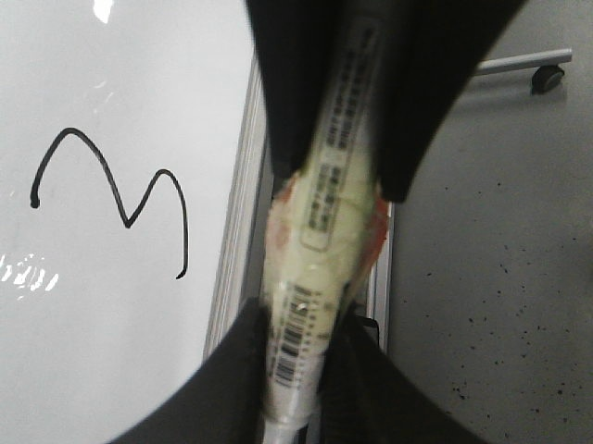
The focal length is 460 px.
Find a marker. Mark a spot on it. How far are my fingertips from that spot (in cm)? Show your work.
Where the fingertips would meet: at (295, 333), depth ≈ 11.6 cm
Marker: at (328, 216), depth ≈ 8.6 cm
Ahead = object depth - fingertip depth = 8.6 - 11.6 = -3.0 cm
Right of the fingertips ≈ 0.6 cm
Down from the fingertips ≈ -3.0 cm
Total distance = √(ahead² + right² + down²) = √((-3.0)² + 0.6² + (-3.0)²) = 4.3 cm
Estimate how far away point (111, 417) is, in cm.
25.0
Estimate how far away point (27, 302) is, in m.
0.24
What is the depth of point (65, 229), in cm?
25.5
